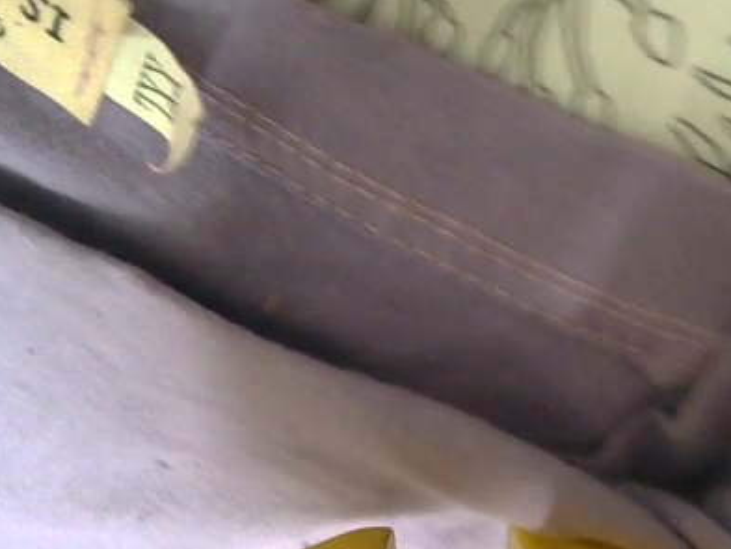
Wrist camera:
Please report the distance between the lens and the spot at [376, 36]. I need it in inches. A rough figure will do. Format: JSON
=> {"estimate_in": 3}
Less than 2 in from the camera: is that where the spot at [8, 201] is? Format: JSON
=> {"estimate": false}
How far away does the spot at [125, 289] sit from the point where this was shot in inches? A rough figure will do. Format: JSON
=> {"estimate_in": 4}
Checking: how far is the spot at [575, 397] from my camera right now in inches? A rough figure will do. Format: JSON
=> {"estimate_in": 3}
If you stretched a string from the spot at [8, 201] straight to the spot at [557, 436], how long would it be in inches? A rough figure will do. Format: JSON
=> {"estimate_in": 3}
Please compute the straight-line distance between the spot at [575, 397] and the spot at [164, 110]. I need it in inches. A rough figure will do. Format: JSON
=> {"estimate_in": 2}
